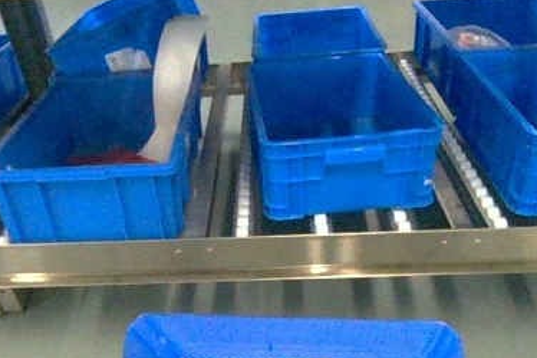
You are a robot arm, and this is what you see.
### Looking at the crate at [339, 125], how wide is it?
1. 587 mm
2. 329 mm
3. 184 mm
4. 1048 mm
2

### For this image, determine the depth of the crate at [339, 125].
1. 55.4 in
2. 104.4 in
1

